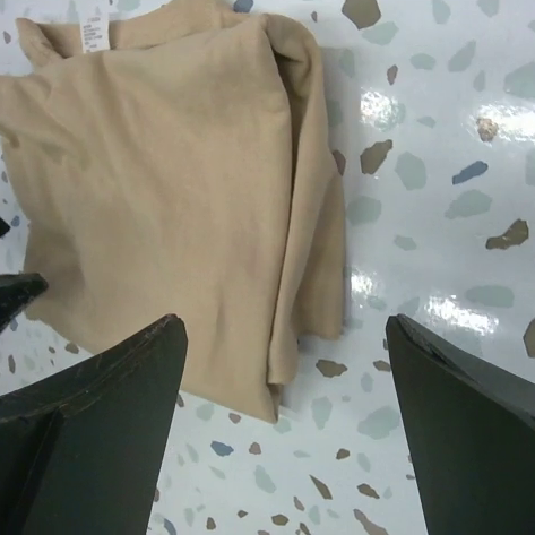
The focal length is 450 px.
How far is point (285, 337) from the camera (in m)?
0.231
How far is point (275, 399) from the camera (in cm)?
26.1
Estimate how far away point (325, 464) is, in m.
0.272
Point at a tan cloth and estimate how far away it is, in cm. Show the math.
Location: (172, 170)
Edge pixels: (136, 18), (197, 394)
Size in pixels = √((197 - 136)² + (394 - 18)²) = 381 px
True size ≈ 24.0 cm
Distance = focal length × true size / size in pixels = 450 × 24.0 / 381 = 28.3 cm
